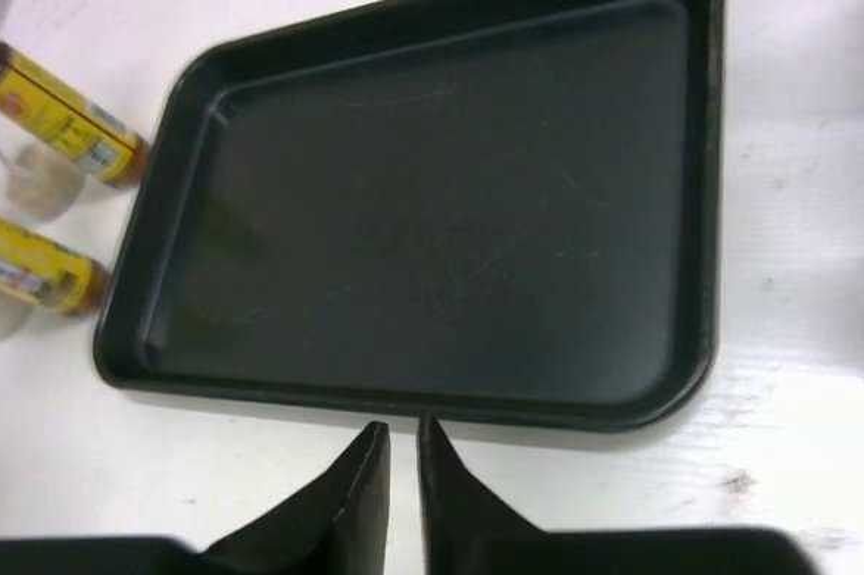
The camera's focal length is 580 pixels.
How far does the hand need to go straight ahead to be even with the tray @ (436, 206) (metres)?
About 0.175 metres along the axis.
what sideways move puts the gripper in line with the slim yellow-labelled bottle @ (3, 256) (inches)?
Best guess: 9.6 inches to the left.
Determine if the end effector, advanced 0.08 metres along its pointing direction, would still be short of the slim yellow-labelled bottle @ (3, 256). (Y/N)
Y
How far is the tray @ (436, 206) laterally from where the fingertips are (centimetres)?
1.3 centimetres to the right, roughly.
